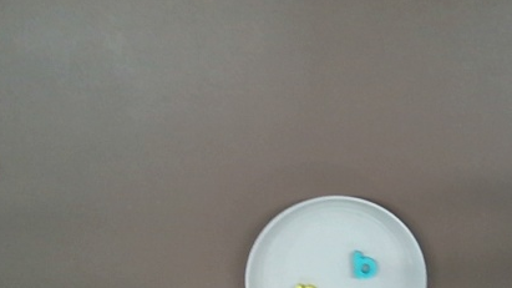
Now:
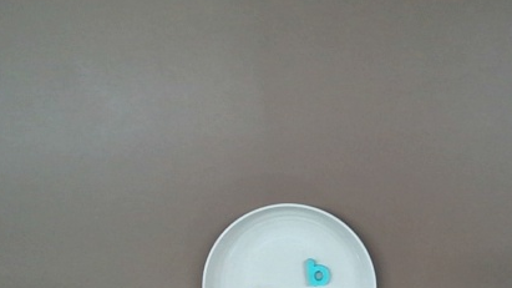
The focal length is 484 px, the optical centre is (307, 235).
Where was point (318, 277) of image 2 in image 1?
[364, 269]
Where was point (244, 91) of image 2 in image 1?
[290, 72]
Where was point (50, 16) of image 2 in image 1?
out of view
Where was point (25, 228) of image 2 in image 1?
[53, 217]
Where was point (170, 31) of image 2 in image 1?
[207, 3]
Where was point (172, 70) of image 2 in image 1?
[210, 47]
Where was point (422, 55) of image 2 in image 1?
[487, 35]
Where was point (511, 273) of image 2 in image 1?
out of view
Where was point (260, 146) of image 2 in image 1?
[307, 132]
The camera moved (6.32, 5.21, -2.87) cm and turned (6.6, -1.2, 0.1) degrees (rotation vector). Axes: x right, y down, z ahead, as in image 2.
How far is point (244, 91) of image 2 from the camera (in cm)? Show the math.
Match in image 1: (290, 72)
Lens distortion: small
Without the rotation = (290, 72) rotated by (-6.6, 1.2, -0.1) degrees = (300, 132)
Parallax in x = 300 - 244 = 56 px
Pixels from centre = 300 - 307 = -7 px
Depth = (focal length * move right - pixels from centre * move ahead) / parallax = (484 * 6.32 - (-7) * (-2.87)) / 56 = (3058.88 - 20.09) / 56 = 3038.79 / 56 = 54.3 cm
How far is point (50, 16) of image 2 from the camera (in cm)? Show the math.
Match in image 1: out of view, so can't triangulate
Estimated depth: about 54.2 cm
